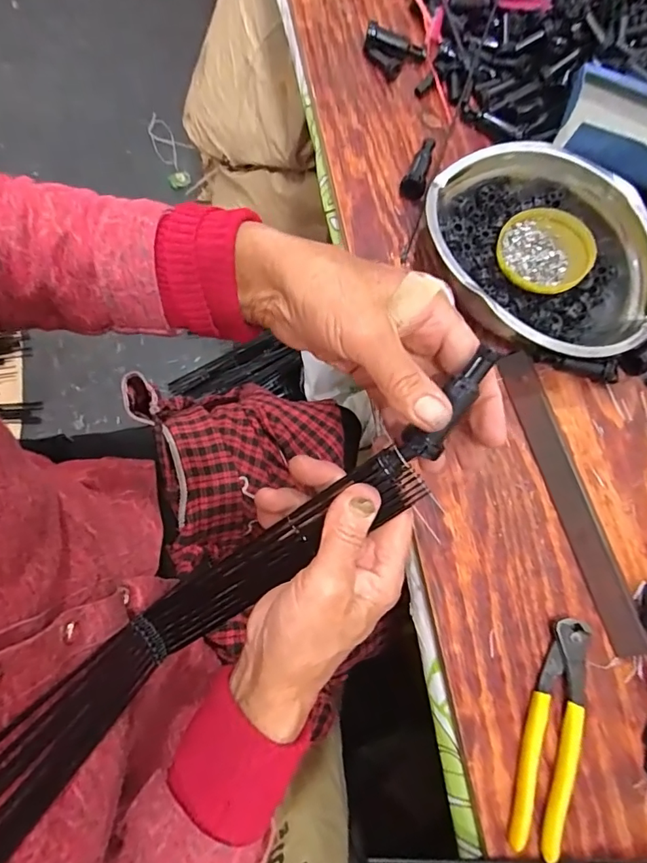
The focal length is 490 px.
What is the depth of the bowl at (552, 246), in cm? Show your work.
Endpoints: (495, 251), (597, 251)
Physical size: about 9.4 cm
Apparent size = 597 - 495 = 102 px
Distance = focal length * physical size / apparent size = 490 * 9.4 / 102 = 45.2 cm
